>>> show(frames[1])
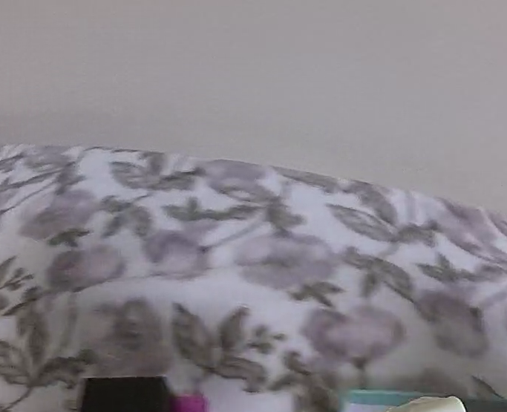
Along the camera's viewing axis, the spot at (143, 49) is 16 in out.
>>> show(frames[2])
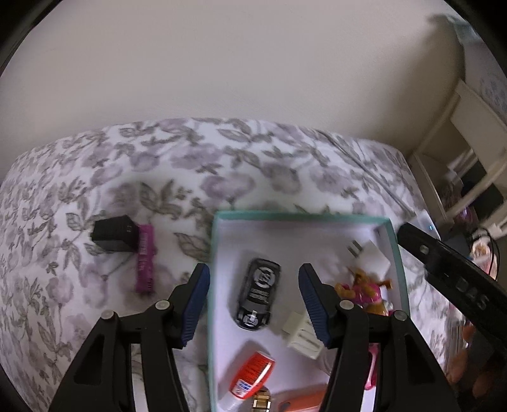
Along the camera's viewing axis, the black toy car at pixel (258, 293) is 7 in out.
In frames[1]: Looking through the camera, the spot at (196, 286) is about 13 in away.
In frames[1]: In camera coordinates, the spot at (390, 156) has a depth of 16 in.
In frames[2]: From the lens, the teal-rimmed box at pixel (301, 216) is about 9 in away.
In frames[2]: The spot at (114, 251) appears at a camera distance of 8 in.
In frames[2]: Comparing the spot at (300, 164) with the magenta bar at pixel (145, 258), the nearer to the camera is the magenta bar at pixel (145, 258).
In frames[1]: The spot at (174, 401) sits 10 in from the camera.
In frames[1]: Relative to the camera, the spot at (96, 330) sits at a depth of 12 in.
